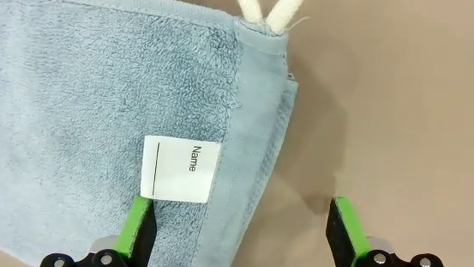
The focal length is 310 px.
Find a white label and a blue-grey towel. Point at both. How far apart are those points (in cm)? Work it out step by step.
White label: at (179, 166), depth ≈ 13.6 cm
Blue-grey towel: at (82, 70), depth ≈ 12.3 cm
Difference across the image ≈ 6.0 cm
Depth difference = 13.6 - 12.3 = 1.3 cm
Distance = √(difference across the image² + depth difference²) = √(6.0² + 1.3²) = 6.1 cm
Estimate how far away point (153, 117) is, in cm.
13.1
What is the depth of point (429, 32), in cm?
12.1
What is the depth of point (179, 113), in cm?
13.0
